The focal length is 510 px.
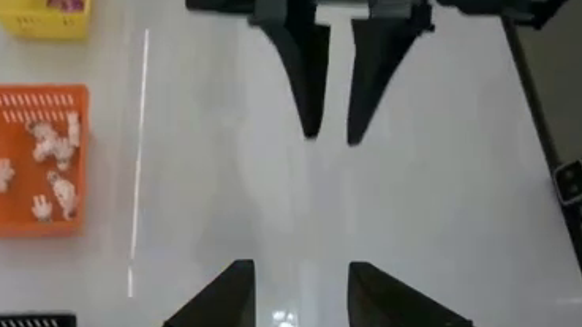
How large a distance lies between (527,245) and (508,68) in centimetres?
24.1

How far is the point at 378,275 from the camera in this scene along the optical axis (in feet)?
0.323

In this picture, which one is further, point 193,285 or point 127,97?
point 127,97

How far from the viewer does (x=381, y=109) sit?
0.623m

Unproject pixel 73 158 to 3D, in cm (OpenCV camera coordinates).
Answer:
(-22.7, -0.5, 52.1)

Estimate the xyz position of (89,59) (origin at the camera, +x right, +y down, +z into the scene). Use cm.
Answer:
(-23.5, -12.1, 58.8)

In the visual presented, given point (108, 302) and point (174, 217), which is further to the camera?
point (174, 217)

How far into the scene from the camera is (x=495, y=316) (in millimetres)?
531

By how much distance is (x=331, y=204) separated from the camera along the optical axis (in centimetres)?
55.5

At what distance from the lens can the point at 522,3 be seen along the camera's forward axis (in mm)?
246

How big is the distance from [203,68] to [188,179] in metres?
0.145

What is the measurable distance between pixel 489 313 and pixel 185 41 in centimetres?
45.7

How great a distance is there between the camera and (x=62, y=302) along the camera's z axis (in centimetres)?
46.2

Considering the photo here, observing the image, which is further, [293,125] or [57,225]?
[293,125]

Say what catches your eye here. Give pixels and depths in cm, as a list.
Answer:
- orange basket [19,157]: 51.3 cm

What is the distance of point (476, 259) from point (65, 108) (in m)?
0.464

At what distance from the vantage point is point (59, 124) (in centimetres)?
53.5

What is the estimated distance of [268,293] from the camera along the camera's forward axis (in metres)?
0.501
